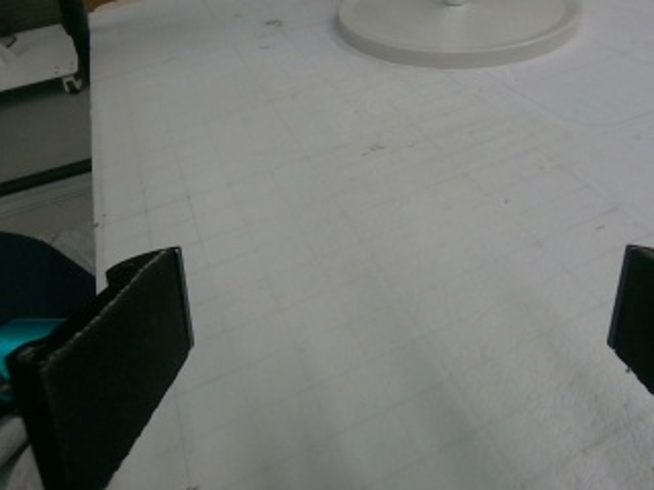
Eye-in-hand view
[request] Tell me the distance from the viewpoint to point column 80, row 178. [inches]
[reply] 55.7 inches
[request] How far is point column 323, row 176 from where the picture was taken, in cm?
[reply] 25.2 centimeters
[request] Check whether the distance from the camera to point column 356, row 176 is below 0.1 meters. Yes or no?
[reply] No
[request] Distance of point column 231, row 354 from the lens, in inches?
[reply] 7.1 inches
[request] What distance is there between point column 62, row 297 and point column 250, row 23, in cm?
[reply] 29.8 centimeters
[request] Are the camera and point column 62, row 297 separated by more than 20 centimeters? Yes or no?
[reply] Yes
